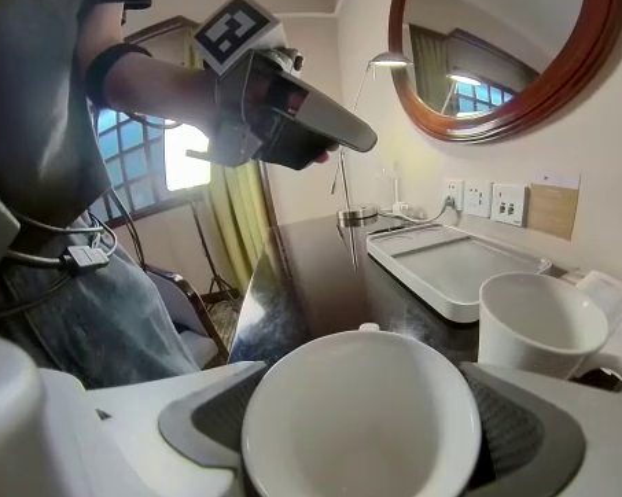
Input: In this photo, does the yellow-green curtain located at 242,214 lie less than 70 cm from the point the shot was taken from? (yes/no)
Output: no
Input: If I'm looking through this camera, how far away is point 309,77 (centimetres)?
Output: roughly 125.1 cm
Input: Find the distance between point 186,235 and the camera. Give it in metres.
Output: roughly 1.716 m
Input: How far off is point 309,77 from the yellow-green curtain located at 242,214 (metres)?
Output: roughly 1.086 m
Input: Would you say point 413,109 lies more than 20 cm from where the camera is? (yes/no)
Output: yes
